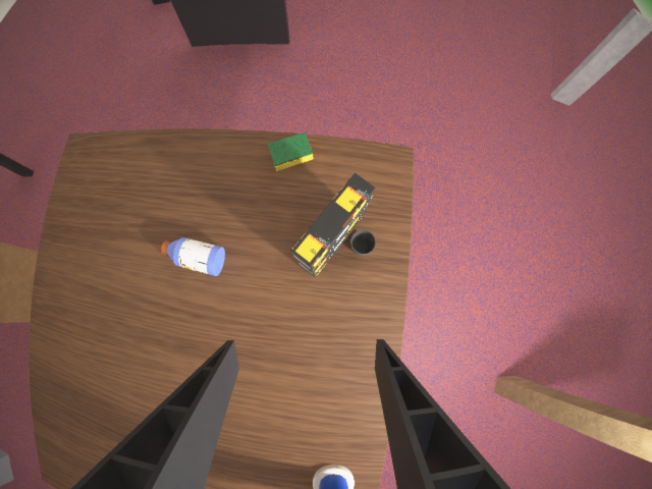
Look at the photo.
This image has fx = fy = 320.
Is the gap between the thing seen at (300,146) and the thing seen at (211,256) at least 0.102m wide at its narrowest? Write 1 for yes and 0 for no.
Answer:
1
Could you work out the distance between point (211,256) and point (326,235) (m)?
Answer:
0.264
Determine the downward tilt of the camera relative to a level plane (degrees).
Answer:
80
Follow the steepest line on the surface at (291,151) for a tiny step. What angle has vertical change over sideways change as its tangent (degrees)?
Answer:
0
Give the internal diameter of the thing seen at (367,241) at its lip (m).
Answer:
0.046
